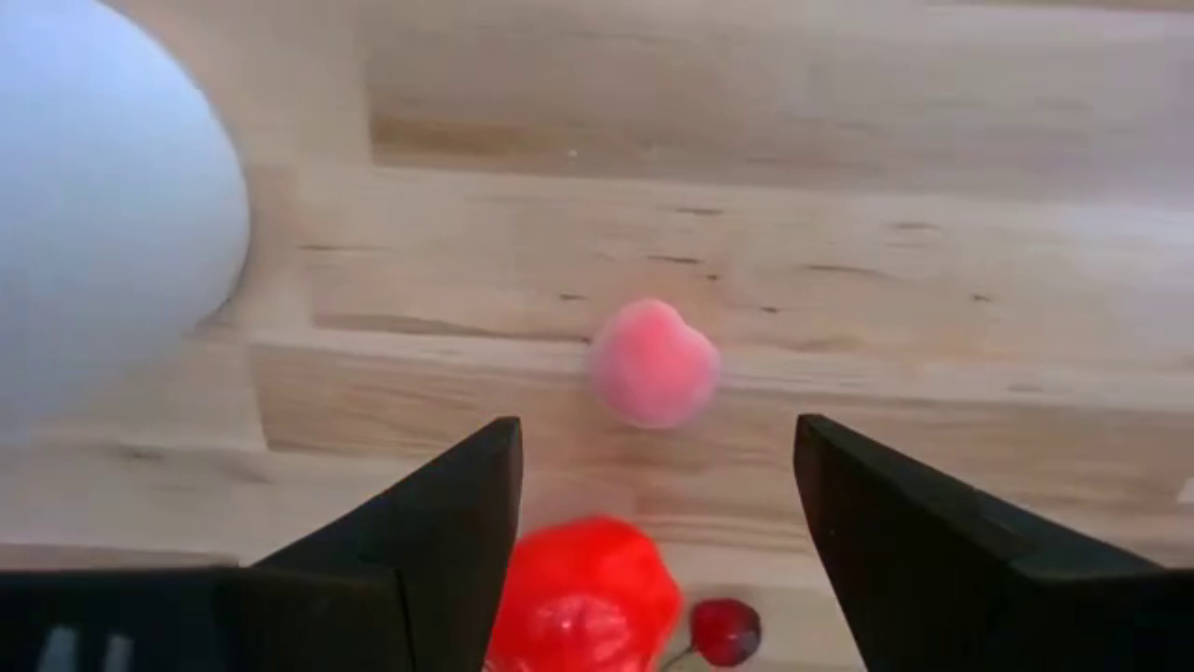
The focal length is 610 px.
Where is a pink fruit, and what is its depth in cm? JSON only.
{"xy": [657, 361], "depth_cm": 15.3}
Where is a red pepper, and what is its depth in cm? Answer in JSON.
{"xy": [590, 596], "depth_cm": 15.9}
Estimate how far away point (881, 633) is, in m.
0.079
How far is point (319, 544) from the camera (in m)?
0.063
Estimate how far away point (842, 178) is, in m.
0.156
